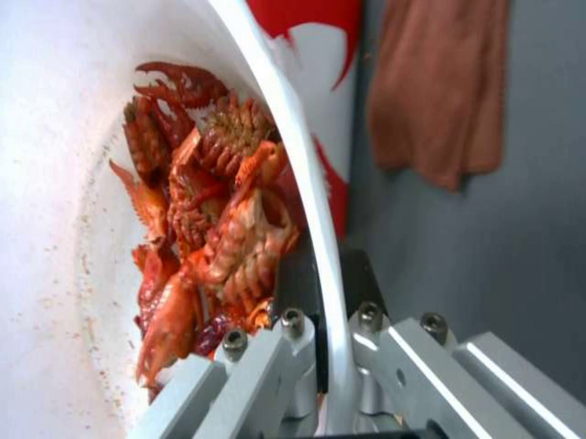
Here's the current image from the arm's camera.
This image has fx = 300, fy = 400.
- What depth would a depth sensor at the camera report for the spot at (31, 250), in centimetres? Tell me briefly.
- Looks like 20 cm.
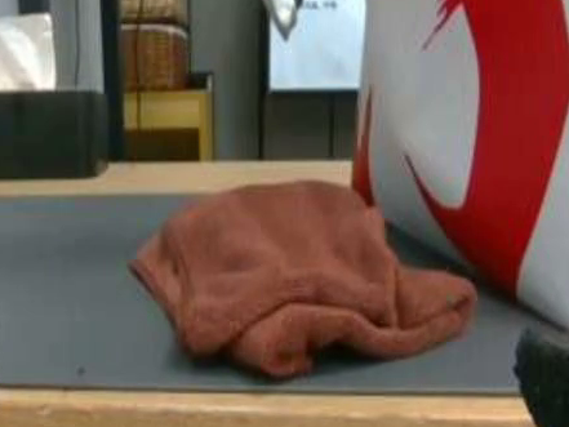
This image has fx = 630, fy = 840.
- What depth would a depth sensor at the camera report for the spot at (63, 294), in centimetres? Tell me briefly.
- Looks like 33 cm.
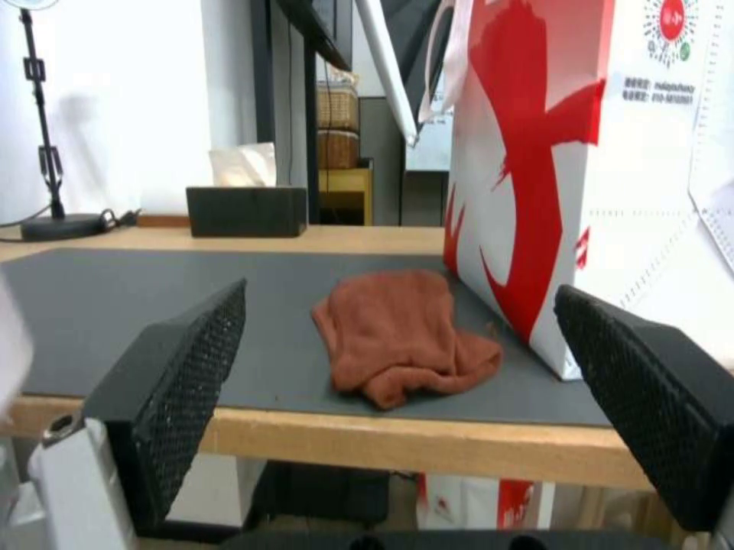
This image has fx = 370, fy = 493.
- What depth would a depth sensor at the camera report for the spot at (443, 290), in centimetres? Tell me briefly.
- Looks like 35 cm.
